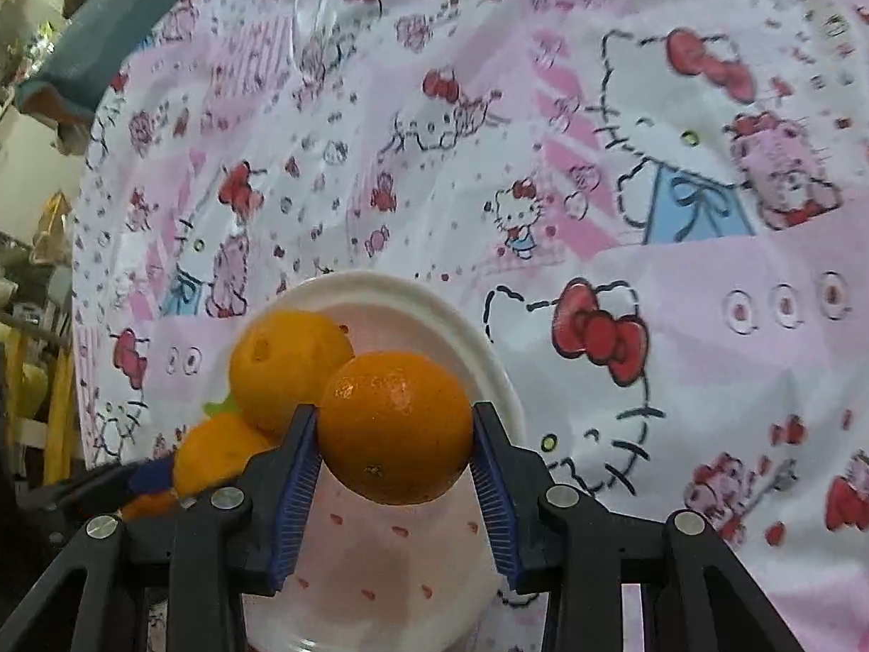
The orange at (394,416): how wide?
~3.9 centimetres.
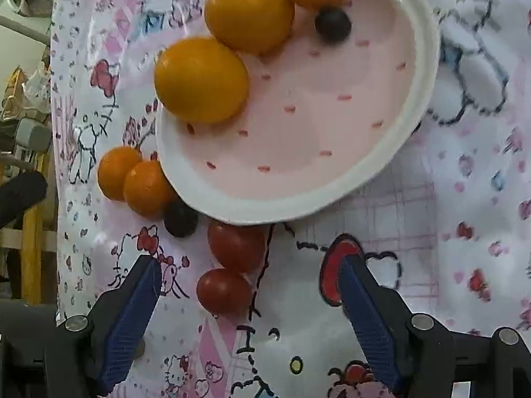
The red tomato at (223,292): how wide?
~3.2 centimetres.
